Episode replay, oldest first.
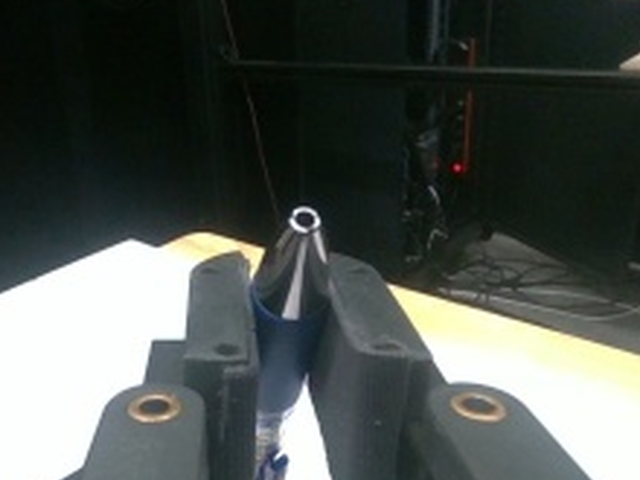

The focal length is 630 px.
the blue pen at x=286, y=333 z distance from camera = 4 inches
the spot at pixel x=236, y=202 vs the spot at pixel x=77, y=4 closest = the spot at pixel x=77, y=4
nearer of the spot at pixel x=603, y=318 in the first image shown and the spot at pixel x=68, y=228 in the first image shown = the spot at pixel x=68, y=228 in the first image shown
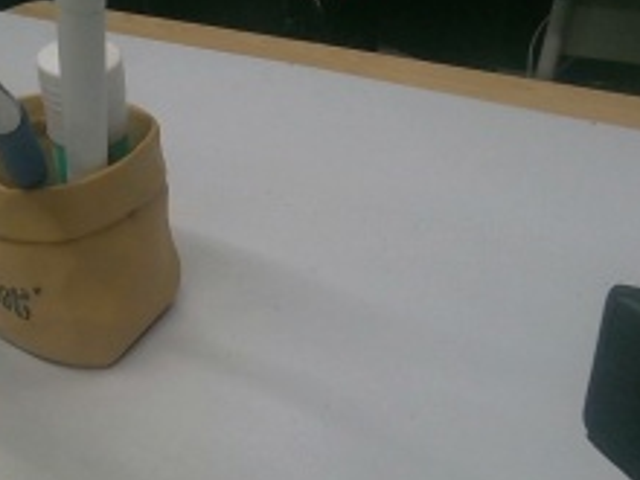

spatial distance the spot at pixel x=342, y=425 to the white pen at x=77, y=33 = 6 inches
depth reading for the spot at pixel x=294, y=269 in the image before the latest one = 4 inches
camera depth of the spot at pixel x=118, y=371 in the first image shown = 18 inches
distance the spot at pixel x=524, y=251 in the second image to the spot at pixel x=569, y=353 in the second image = 2 inches
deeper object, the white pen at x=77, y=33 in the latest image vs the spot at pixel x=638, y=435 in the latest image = the white pen at x=77, y=33 in the latest image
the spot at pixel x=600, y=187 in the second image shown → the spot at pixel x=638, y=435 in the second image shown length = 10 inches
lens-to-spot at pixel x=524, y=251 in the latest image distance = 11 inches
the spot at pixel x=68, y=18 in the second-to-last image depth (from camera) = 46 inches
